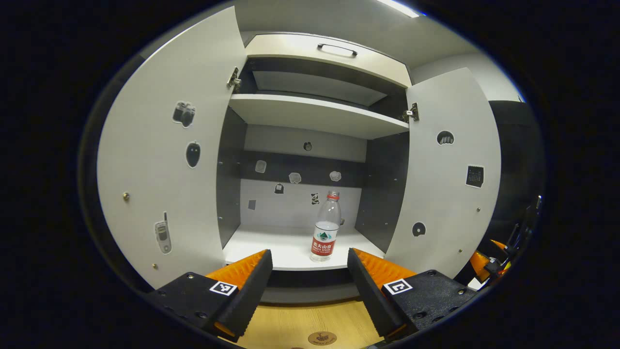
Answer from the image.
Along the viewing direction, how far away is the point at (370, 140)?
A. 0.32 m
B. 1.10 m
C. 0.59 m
C.
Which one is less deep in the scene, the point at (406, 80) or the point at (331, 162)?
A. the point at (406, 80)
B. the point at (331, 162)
A.
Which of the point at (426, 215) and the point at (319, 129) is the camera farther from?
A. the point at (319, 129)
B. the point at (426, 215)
A.
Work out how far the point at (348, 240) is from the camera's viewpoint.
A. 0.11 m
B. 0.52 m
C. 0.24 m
B.
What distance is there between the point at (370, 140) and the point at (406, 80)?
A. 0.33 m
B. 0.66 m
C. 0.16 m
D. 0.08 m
A.
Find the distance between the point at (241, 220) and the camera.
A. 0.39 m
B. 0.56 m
B.
